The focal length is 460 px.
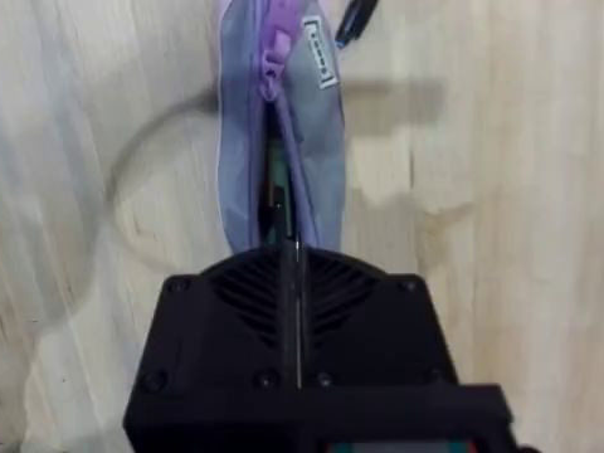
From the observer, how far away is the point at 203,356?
13.5 cm

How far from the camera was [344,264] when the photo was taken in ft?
0.57

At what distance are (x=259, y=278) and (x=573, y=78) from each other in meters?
0.29

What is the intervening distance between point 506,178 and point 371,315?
0.814 ft

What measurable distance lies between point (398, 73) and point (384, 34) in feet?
0.09

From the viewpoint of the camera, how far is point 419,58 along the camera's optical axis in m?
0.32

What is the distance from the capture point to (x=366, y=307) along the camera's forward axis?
15.5cm

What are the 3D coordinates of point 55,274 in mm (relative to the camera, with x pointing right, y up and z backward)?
(-192, -38, -354)

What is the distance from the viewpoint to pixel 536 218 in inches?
14.27

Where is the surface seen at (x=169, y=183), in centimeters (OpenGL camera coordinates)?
(-9.8, 3.2, -33.7)

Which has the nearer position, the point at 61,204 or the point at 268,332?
the point at 268,332

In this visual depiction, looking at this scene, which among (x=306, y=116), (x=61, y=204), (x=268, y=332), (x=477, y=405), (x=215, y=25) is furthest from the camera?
(x=61, y=204)

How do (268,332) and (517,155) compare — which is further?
(517,155)

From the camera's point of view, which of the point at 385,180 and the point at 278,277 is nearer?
the point at 278,277

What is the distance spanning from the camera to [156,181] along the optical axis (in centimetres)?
33.6

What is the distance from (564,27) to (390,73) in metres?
0.12

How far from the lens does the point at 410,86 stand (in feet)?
1.07

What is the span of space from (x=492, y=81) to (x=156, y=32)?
0.776 feet

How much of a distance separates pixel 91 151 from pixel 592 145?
0.37m

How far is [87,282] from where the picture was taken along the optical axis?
35.8 cm

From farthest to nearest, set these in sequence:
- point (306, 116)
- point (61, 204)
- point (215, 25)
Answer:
point (61, 204) → point (215, 25) → point (306, 116)

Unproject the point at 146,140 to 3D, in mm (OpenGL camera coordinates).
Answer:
(-112, 62, -327)

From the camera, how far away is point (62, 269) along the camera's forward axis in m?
0.35
